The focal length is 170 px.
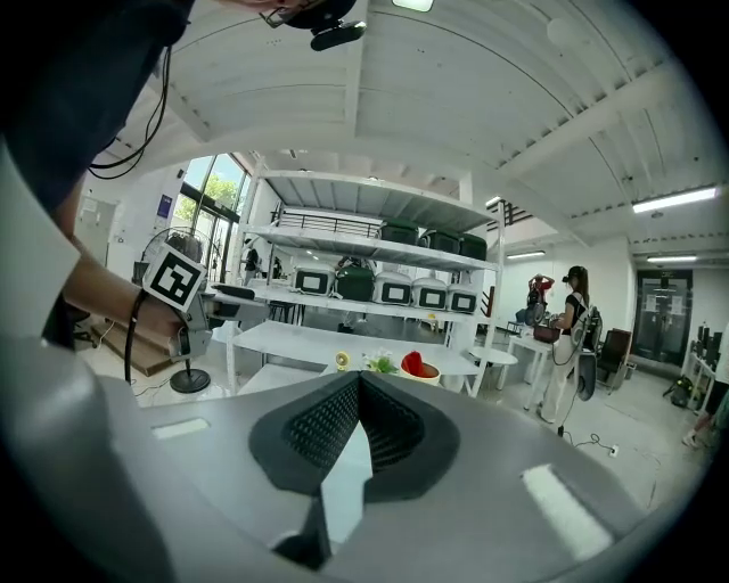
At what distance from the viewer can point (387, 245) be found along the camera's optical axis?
106.5 centimetres

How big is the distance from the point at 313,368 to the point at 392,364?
4.093 ft

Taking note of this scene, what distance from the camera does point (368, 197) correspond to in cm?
128.5

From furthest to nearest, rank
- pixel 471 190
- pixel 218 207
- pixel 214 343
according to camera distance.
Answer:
pixel 218 207, pixel 214 343, pixel 471 190

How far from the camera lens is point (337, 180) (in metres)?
1.030

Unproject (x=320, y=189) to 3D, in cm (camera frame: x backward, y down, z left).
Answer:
(-123.7, -78.9, 33.7)

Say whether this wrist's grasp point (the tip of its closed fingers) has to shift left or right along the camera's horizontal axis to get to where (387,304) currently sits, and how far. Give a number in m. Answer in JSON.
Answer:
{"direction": "right", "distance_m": 0.192}

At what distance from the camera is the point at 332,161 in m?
4.298

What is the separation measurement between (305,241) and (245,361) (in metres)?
1.631

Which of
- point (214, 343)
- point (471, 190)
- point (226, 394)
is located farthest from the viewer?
point (214, 343)

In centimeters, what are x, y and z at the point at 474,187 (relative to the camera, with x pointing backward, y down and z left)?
(-160.2, -116.4, -127.5)

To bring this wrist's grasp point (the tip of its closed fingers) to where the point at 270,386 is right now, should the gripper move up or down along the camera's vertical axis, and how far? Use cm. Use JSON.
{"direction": "down", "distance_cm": 79.2}

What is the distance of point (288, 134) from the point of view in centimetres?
145.4

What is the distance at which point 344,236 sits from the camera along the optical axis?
40.97 inches

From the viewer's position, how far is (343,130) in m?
1.396

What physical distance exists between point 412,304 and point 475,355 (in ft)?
2.565

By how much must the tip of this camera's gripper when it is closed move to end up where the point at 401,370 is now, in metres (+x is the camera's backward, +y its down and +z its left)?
(-0.549, 0.282, -0.164)

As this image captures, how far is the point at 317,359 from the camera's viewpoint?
106.4cm

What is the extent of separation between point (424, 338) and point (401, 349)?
79.23 inches

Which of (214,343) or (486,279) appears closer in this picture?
(214,343)

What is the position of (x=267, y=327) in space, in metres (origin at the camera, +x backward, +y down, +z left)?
(-1.422, 0.350, 0.868)

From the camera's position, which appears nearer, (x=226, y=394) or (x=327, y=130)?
(x=226, y=394)

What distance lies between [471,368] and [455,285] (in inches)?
27.67

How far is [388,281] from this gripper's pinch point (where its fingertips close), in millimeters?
1171

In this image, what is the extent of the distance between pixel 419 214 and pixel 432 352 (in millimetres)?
1283

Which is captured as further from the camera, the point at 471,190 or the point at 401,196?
the point at 471,190

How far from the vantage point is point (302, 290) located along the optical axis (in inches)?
46.94
